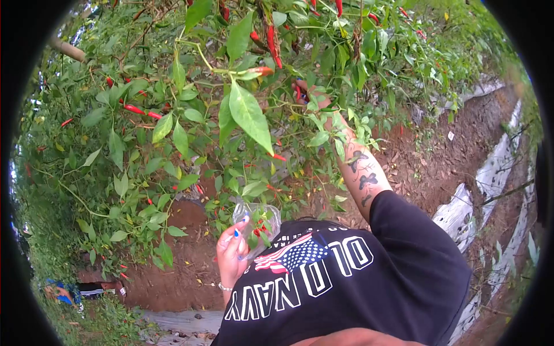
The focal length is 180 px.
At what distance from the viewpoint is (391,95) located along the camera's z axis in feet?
0.94

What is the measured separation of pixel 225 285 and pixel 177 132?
12.20 inches

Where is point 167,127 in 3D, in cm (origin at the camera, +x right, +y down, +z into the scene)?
(-12.9, -6.3, 16.7)

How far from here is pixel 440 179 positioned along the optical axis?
1288 millimetres

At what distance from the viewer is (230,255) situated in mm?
312

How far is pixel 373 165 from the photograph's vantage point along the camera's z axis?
32.1 cm

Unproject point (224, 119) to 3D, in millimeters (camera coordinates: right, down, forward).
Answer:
(-36, -41, 107)

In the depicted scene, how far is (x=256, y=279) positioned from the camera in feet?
0.79

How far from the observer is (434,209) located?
1.16 meters

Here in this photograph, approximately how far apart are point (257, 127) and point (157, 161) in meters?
0.28

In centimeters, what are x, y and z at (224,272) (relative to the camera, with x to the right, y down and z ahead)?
(-11.2, 18.4, 31.3)

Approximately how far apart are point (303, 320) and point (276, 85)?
0.38 m

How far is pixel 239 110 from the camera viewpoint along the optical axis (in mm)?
105

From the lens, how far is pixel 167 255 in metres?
0.29

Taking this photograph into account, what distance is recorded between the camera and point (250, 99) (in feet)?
0.35

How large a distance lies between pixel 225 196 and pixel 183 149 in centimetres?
43.5
